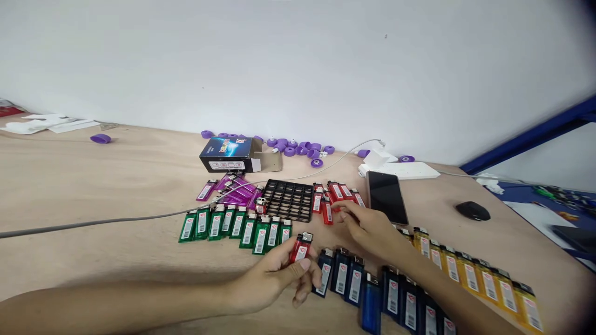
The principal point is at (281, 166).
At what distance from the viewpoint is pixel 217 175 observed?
0.41 meters

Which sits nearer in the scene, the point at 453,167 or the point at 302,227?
the point at 302,227

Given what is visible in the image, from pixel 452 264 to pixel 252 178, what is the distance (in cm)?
44.5

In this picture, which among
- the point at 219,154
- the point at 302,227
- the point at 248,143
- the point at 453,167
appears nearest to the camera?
the point at 302,227

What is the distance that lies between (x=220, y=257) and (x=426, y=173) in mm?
607

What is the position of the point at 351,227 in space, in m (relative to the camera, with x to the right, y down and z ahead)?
(0.118, 0.137, 0.243)

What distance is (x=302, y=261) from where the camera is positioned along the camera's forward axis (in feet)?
0.69

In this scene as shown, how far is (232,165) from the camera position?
383 millimetres

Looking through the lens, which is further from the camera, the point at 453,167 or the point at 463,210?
the point at 453,167

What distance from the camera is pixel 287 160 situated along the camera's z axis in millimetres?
476

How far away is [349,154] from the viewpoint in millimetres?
529

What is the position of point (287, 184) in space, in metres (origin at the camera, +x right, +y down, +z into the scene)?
(0.014, 0.065, 0.381)

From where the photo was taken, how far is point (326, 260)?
24.7 cm

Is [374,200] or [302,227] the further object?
[374,200]

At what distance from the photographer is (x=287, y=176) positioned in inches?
15.82

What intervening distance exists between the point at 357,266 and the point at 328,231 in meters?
0.08

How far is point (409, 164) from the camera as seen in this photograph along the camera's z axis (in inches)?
18.19

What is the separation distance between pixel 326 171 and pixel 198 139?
48.4 cm

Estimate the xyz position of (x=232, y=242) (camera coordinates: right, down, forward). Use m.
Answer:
(-0.091, 0.186, 0.266)

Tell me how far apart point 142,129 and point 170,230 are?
574 millimetres

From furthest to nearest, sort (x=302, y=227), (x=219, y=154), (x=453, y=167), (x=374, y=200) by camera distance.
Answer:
(x=374, y=200)
(x=453, y=167)
(x=219, y=154)
(x=302, y=227)

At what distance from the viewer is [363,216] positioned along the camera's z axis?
0.23 m

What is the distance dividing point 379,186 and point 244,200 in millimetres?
854
